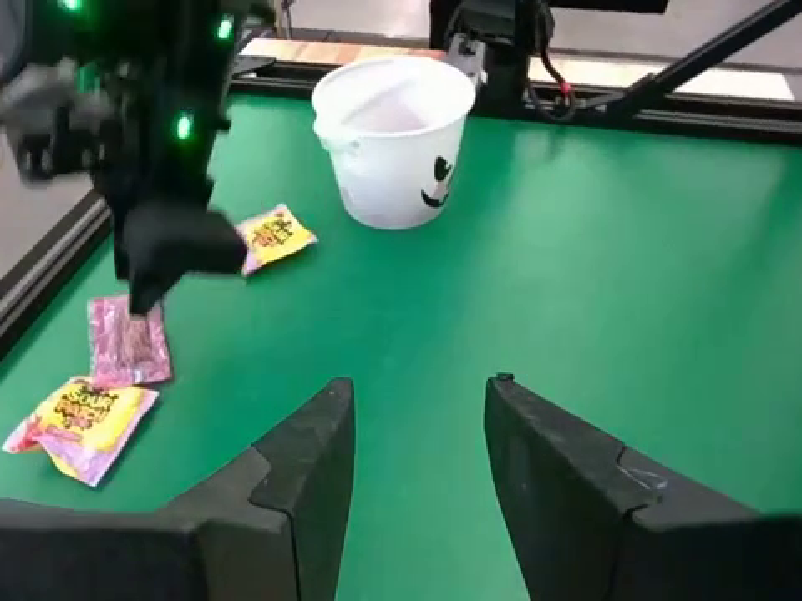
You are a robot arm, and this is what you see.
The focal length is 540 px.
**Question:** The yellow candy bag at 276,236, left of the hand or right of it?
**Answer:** left

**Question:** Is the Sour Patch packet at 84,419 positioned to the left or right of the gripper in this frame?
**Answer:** left

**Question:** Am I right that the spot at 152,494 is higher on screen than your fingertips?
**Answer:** no

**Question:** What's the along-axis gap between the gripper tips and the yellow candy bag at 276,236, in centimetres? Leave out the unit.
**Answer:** 41.7

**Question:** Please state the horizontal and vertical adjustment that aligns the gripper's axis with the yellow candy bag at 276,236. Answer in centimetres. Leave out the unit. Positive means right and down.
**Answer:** (-10.4, 6.0)

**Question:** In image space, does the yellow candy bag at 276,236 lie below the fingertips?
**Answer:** no

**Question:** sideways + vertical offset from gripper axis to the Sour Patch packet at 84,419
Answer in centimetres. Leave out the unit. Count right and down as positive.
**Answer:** (-22.2, 15.8)

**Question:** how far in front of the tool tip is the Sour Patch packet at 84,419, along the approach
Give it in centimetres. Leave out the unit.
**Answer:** 24.5

